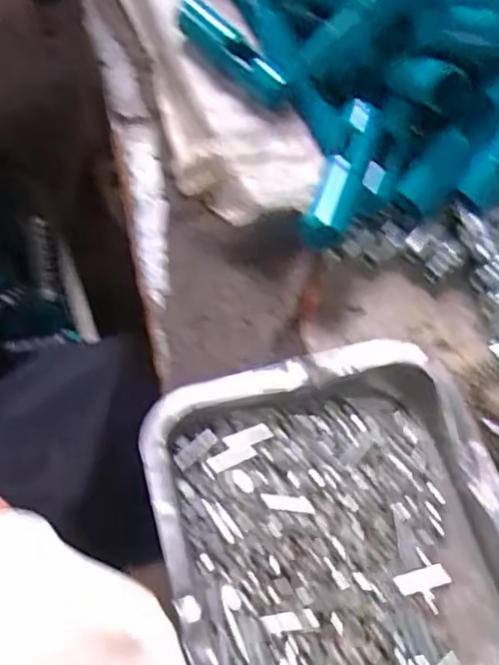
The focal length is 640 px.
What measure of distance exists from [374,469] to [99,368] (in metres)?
0.283

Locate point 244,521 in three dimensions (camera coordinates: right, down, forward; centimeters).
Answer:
(-0.2, 10.7, 35.6)

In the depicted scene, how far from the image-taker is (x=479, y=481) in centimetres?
34.2

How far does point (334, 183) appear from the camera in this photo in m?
0.446

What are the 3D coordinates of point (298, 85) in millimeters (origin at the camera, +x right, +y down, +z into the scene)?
(40, -192, 516)

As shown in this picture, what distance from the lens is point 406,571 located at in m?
0.346

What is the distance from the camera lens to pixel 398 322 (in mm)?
465

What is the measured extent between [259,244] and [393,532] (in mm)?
219

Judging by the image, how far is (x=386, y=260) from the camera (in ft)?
1.559

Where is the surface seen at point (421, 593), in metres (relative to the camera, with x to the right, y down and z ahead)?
(0.094, 0.143, 0.340)

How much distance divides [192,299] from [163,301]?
2.2 centimetres

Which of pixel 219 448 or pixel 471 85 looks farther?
pixel 471 85

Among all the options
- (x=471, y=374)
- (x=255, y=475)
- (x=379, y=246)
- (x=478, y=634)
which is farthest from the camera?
(x=379, y=246)

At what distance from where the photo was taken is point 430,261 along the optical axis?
47.8cm

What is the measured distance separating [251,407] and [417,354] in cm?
10.5

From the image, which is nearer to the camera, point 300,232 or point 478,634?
point 478,634

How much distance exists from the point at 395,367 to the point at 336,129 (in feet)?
0.673

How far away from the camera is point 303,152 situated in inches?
19.15

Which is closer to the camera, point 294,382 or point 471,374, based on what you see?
point 294,382

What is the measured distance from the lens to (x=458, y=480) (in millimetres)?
354

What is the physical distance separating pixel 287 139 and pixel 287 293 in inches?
5.18

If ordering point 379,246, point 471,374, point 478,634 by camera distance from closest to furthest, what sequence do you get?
point 478,634, point 471,374, point 379,246

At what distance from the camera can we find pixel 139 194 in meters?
0.507
